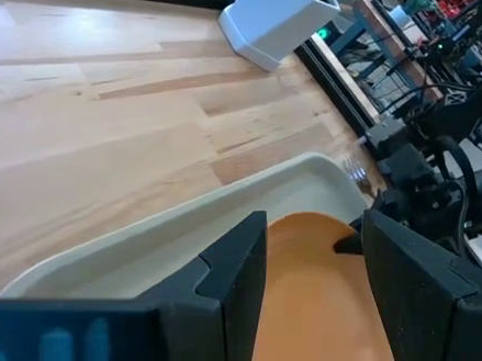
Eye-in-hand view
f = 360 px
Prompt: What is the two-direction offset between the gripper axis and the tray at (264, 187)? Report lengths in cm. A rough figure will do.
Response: left: 4, then down: 10

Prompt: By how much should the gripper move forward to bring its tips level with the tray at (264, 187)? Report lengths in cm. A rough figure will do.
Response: 27

